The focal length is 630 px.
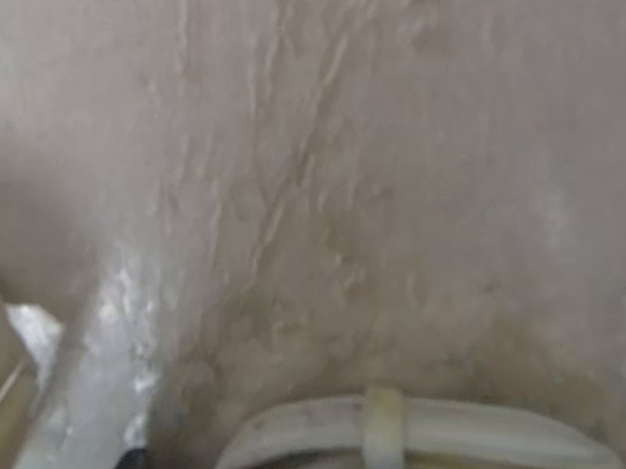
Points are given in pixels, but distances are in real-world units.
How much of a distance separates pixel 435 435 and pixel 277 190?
0.121ft

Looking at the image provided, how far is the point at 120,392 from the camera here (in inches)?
3.97

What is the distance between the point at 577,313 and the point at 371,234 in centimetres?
3.2

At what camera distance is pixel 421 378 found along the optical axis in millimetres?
100

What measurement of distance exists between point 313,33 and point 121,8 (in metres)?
0.03

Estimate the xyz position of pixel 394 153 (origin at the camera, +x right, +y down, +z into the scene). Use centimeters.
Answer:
(1.1, -1.1, 8.7)

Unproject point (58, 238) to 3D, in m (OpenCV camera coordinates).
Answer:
(-0.038, 0.000, 0.091)

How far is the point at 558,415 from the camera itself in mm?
102

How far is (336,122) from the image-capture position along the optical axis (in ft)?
0.28

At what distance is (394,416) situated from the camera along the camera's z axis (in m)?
0.09

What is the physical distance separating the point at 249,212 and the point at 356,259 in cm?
1.7

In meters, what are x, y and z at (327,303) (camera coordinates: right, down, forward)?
(0.002, 0.009, 0.095)

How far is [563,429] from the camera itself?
0.09 meters

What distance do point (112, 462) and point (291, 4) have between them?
7.4 centimetres

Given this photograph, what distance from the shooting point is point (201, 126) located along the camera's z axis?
85 mm

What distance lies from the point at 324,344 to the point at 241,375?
0.54 inches

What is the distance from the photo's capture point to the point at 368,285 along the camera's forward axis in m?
0.09

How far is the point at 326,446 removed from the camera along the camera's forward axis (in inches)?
3.58
